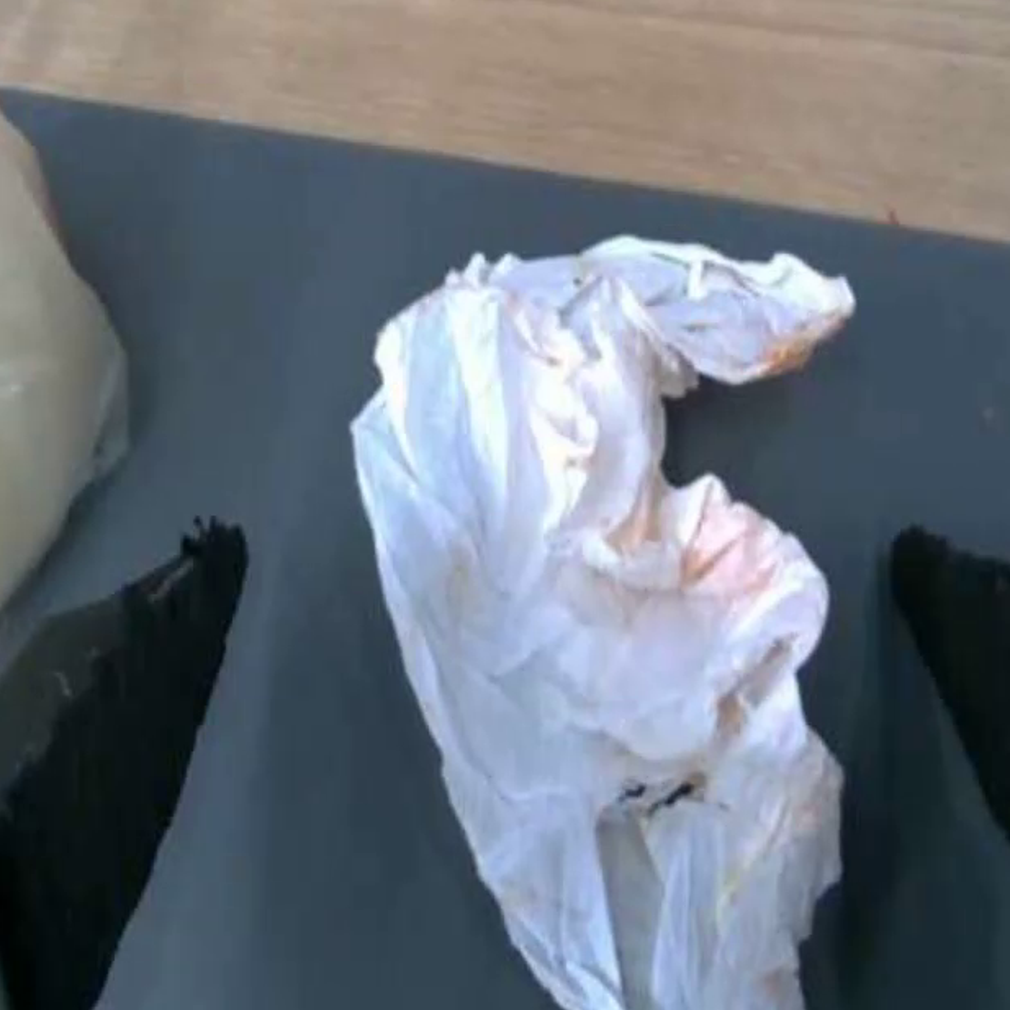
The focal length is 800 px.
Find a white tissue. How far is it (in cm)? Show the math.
Location: (608, 626)
Edges: (401, 650), (802, 659)
Size in pixels = sqrt((802 - 401)^2 + (659 - 650)^2) = 401 px
Actual size ≈ 5.3 cm
Distance from the camera = focal length * actual size / size in pixels = 800 * 5.3 / 401 = 10.6 cm
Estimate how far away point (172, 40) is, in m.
0.178
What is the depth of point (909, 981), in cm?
10.4
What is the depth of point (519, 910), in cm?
10.2
